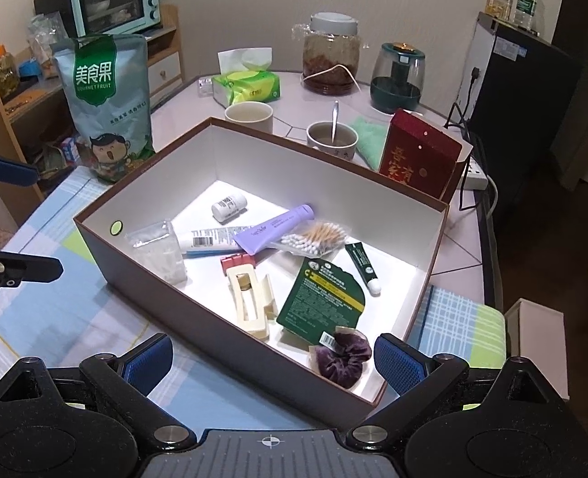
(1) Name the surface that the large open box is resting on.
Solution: A table with a checked cloth
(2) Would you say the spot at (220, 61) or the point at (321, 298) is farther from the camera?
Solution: the spot at (220, 61)
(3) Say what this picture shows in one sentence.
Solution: An open box with a brown outside and white inside holds an assortment of small items on a cloth-covered table, with a robot gripper in the foreground.
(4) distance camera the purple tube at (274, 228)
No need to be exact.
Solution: 17 inches
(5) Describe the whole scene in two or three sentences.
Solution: A large open box sits on a table, holding a small white bottle, tubes, a clear plastic bag, a dark green card, a dark purple scrunchie and other small things. Behind it are a green snack bag, a tissue pack, two cups, a jar and a dark red box. Black gripper parts with blue pads reach in from the bottom and left edges.
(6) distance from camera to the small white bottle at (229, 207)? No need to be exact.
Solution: 18 inches
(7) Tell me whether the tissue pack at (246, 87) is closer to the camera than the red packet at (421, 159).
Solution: nope
